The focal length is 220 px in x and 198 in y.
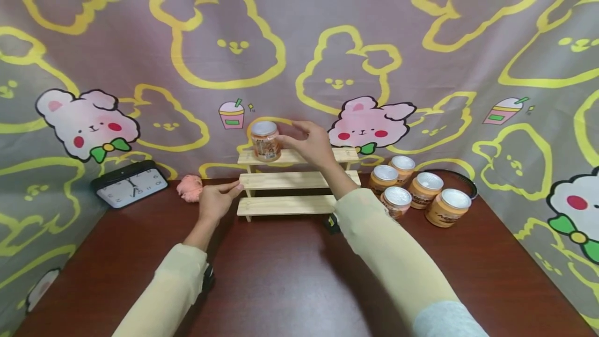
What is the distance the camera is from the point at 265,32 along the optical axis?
359 mm

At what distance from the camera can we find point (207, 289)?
438mm

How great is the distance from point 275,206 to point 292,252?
12.4 cm

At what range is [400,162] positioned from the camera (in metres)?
0.57

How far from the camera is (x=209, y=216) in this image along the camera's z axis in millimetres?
428

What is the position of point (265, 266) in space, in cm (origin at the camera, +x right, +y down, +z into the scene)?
(-7.2, 22.9, 46.3)

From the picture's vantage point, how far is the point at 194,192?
58.5 cm

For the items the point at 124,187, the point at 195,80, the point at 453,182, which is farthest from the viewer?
the point at 453,182

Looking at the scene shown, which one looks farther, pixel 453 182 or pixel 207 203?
pixel 453 182

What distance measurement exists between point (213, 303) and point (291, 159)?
1.214 feet

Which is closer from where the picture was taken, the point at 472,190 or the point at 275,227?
the point at 275,227

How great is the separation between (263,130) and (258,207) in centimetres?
20.3

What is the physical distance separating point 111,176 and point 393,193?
0.68m

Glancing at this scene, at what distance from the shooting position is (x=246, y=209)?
1.742 feet

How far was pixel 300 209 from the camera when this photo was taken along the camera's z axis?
21.30 inches

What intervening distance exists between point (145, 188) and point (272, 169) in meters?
0.35

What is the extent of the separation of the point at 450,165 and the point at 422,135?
19.9 cm

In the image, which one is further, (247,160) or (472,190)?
(472,190)

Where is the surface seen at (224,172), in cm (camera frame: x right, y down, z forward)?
(-21.8, 1.2, 64.2)

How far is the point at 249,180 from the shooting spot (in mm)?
553

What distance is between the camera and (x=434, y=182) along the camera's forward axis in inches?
20.24

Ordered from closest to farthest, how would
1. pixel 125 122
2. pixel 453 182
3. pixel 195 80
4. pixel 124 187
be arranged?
pixel 195 80, pixel 125 122, pixel 124 187, pixel 453 182

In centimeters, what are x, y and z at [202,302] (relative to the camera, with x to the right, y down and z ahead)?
(-18.8, 28.6, 42.4)
